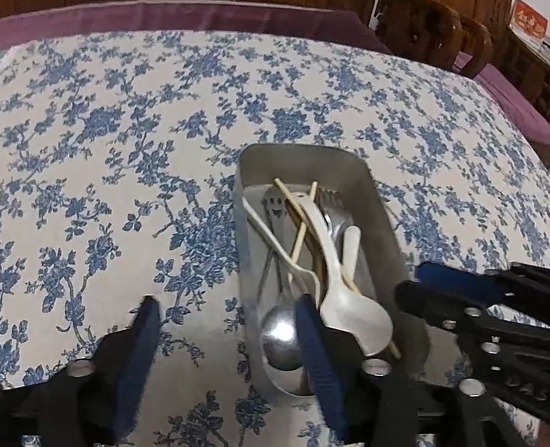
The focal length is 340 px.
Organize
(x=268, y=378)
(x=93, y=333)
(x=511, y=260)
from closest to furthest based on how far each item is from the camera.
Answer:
(x=268, y=378), (x=93, y=333), (x=511, y=260)

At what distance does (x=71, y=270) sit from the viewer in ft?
0.78

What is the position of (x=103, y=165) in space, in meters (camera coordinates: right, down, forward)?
(-0.174, -0.060, 0.310)

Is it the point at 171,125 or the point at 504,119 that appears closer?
the point at 171,125

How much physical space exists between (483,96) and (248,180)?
0.70m

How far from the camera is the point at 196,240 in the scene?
0.927ft

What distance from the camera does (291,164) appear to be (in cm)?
31.7

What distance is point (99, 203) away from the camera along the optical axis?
0.927ft

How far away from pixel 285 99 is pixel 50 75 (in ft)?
1.18

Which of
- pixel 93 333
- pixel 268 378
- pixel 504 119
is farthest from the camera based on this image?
pixel 504 119

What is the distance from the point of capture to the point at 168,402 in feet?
0.66

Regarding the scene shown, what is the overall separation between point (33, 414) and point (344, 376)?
8.2 cm

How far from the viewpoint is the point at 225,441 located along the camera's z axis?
0.19 meters

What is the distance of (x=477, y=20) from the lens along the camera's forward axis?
1164 millimetres

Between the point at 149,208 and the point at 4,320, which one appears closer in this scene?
the point at 4,320

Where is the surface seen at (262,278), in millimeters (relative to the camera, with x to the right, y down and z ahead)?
(-10, 45, 272)

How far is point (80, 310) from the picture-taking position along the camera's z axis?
0.22 m

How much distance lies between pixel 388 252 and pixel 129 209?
9.09 inches

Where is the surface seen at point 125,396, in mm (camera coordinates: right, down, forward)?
(-37, 45, 73)

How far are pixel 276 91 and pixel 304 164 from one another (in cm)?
18.1

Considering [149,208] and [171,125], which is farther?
[171,125]

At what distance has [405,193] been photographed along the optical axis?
0.38 m

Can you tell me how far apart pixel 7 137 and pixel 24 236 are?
0.17 metres
